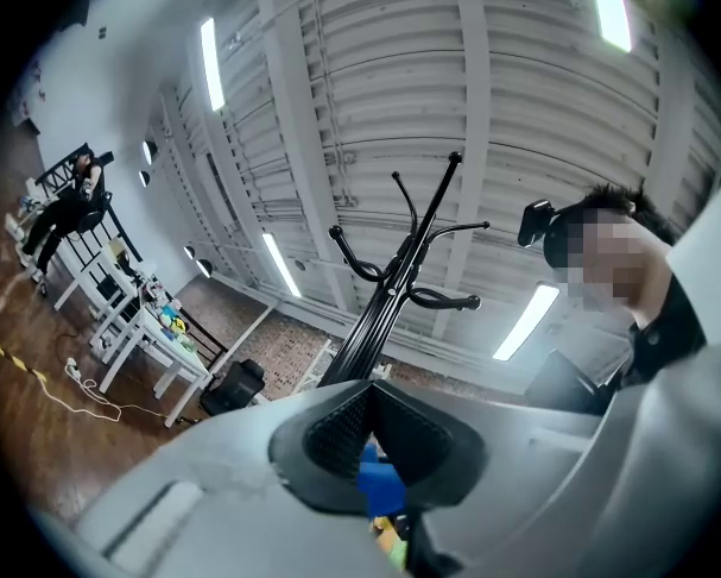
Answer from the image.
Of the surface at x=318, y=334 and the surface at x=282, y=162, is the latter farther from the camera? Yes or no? No
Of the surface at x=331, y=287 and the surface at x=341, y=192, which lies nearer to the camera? The surface at x=341, y=192
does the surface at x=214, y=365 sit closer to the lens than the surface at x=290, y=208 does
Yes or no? No
